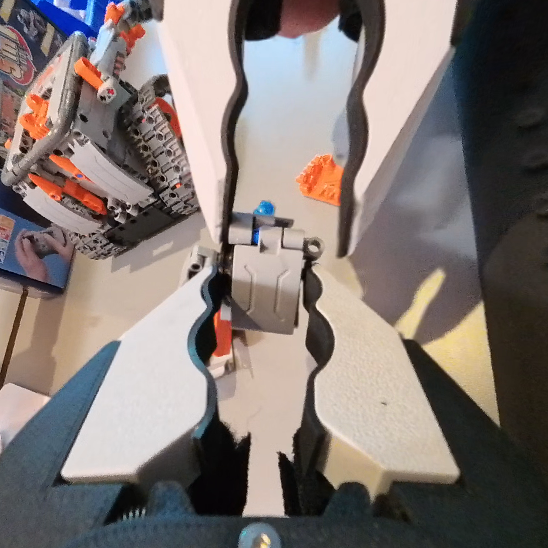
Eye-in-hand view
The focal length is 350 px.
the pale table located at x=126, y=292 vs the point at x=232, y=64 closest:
the point at x=232, y=64
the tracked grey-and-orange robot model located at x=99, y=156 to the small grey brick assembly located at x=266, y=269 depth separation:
109 millimetres
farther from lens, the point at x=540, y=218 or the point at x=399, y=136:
the point at x=540, y=218
